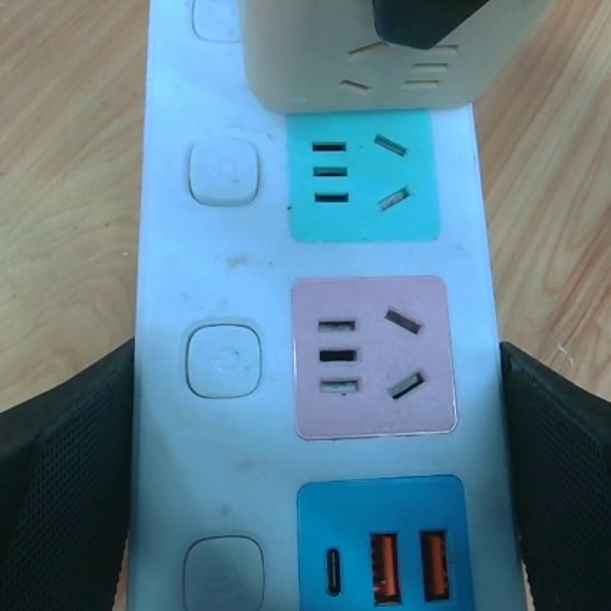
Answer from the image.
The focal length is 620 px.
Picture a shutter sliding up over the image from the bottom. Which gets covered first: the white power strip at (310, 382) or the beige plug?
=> The white power strip
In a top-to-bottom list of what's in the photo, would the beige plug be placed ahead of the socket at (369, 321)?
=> Yes
